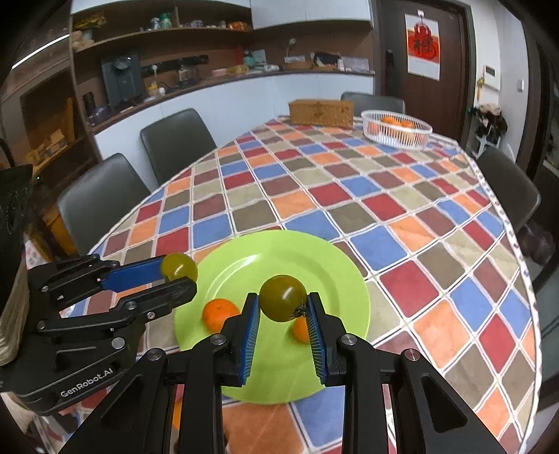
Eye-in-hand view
**How far does the camera sit from the spot at pixel (x=230, y=139)? Roughly is fine.**
53 in

**How far does the camera sit from the spot at pixel (x=398, y=94)? Roughly is fine.**
59 in

**How far does the camera sit from the plate at pixel (x=314, y=258)? Roughly is fine.**
11 in

**How far does the camera sit from the spot at pixel (x=110, y=297)? Roughly is fine.**
10 in

**How far does the camera sit from the spot at pixel (x=379, y=89)? Roughly is fine.**
55 in

**How far does the camera sit from the spot at pixel (x=288, y=96)? Roughly is fine.**
63 in

**is the spot at pixel (x=284, y=175) further away than 40 in from cam
Return a boolean.**
false

**What's the z-distance of the spot at pixel (x=356, y=246) from the camera? Roughly is fine.**
12 in

